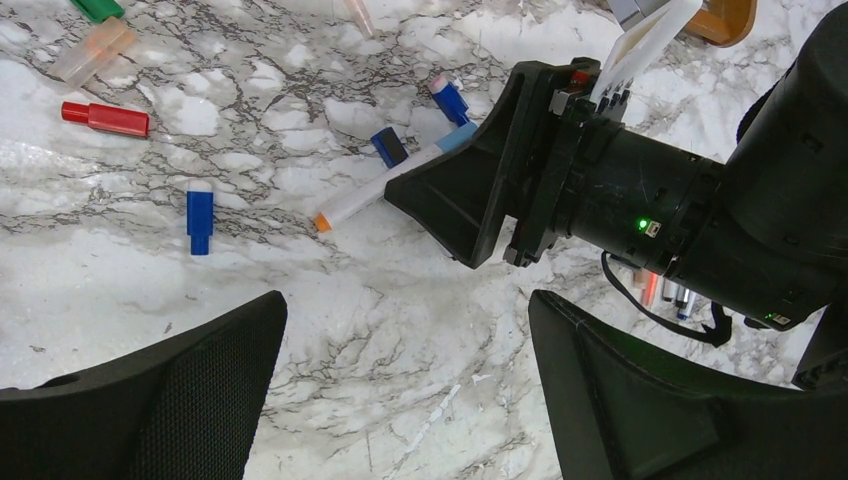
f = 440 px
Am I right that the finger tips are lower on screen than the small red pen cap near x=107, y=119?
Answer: Yes.
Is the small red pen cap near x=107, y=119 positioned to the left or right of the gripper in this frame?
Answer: Should be left.
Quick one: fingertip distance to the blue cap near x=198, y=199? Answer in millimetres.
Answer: I estimate 145mm.
